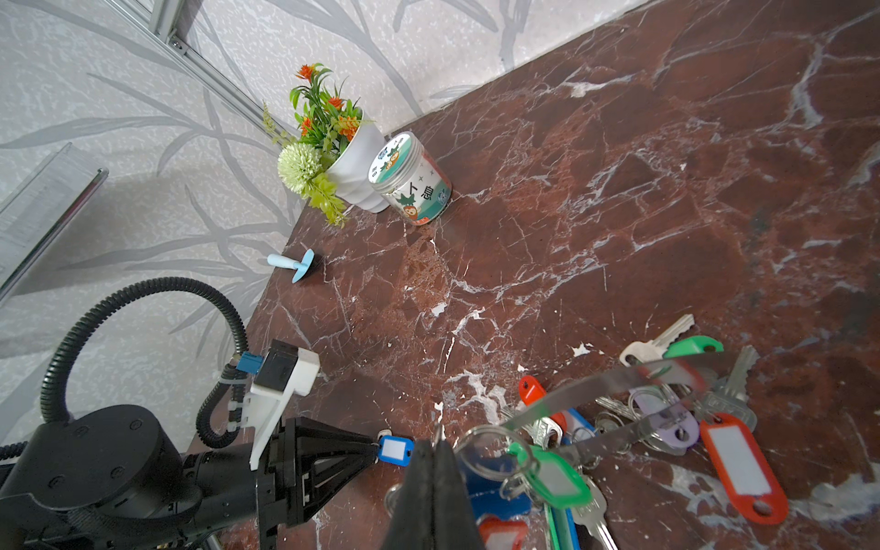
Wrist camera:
In this photo, which edge of the green key located at 698,344 faces toward the jar: right or left?
A. left
B. right

A.

At a constant speed, which of the green key located at 698,344 or the jar would the camera reach later if heading straight for it?
A. the jar
B. the green key

A.

To centre the green key located at 698,344, which direction would be counterproductive to pan, left or right?
A. right
B. left

B.

In pixel coordinates where y counts downward from the top row, which of the jar or the green key located at 698,344 has the smaller y value?
A. the green key
B. the jar

B.

If depth is the z coordinate along the optical axis, pointing away from the lens, is the depth of the green key located at 698,344 higher than that of the jar?
A. no
B. yes

A.

